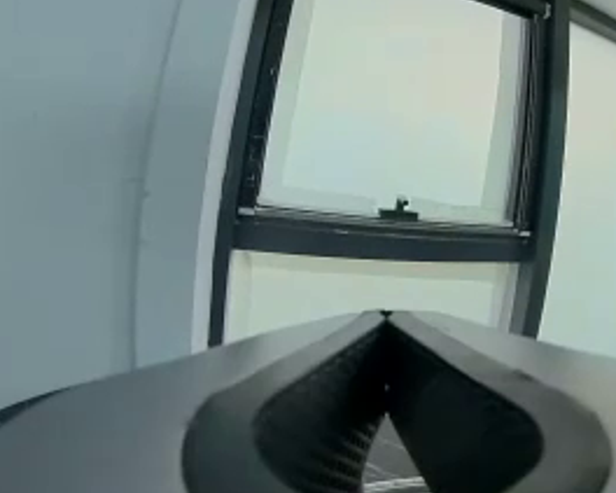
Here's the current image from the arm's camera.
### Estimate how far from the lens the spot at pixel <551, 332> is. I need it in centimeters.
114cm.

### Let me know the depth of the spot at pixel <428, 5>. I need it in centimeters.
81cm.

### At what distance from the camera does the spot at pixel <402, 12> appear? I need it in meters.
0.81m.

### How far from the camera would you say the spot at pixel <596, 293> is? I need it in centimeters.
114cm.

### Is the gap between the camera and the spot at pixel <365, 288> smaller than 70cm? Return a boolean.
False

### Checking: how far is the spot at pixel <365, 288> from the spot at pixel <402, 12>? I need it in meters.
0.80m.

